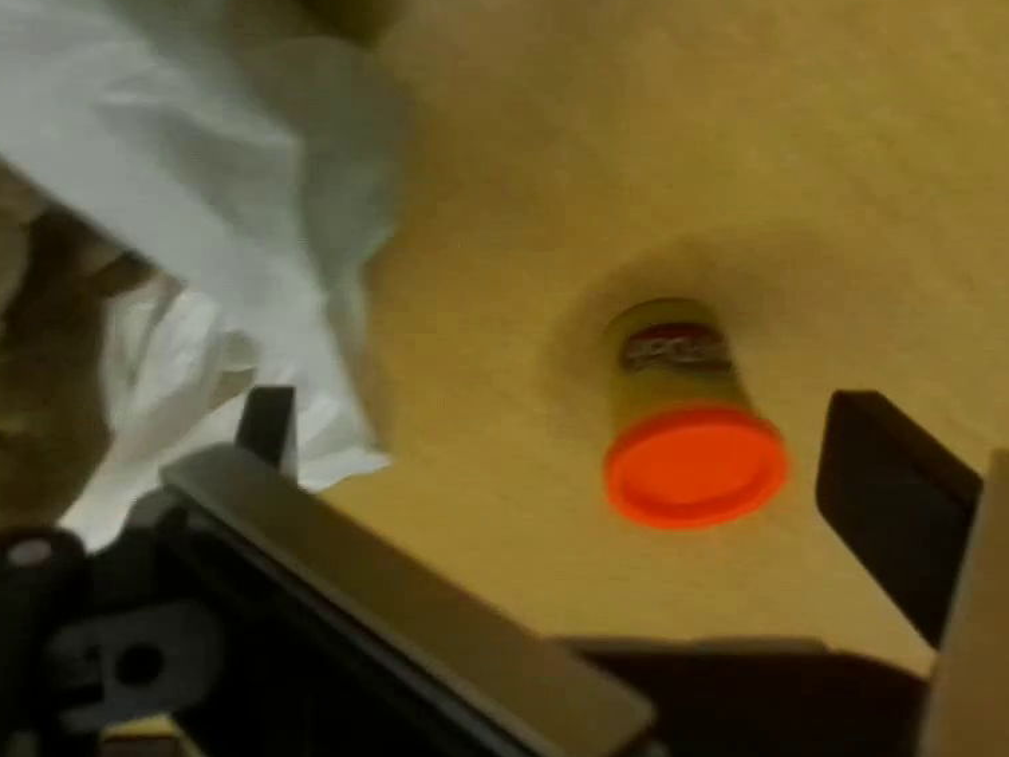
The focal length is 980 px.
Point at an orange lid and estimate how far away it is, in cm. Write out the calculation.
Position in the image: (697, 465)
Opposite edges: (606, 467), (787, 467)
Span in pixels = 787 - 606 = 181 px
Actual span ≈ 4.9 cm
Depth = focal length × actual span / span in pixels = 980 × 4.9 / 181 = 26.5 cm
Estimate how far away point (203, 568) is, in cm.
10.3
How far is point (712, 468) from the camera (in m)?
0.275
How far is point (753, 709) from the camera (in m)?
0.084
